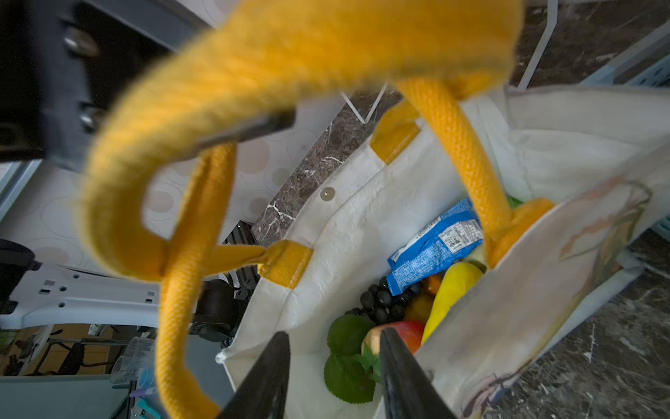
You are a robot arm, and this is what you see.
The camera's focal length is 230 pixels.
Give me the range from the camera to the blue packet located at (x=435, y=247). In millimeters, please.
Estimated at 260 mm.

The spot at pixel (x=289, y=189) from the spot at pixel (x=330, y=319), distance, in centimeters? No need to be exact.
Just about 43 cm.

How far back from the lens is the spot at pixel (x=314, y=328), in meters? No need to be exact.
I'd estimate 0.26 m.

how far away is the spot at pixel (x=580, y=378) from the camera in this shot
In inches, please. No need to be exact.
The spot at pixel (x=580, y=378) sits about 9 in away.

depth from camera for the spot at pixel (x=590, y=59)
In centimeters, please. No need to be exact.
The camera is 33 cm from the spot at pixel (x=590, y=59).

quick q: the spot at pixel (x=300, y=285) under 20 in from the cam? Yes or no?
yes

